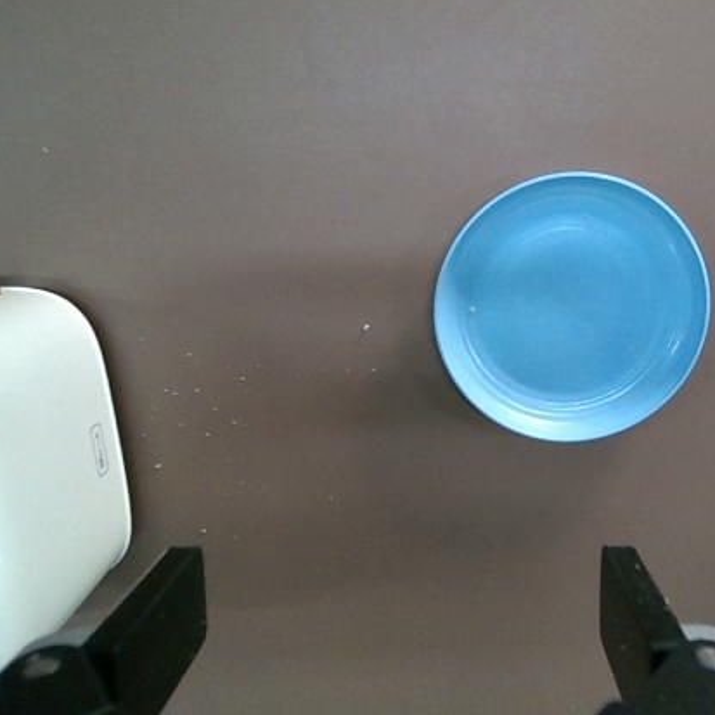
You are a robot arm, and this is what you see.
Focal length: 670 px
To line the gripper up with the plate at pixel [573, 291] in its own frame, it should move 0.10 metres right and 0.04 metres up.
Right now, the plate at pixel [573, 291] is 0.36 metres from the gripper tips.
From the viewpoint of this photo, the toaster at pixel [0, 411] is 0.38 metres away.
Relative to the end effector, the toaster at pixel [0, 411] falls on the left.
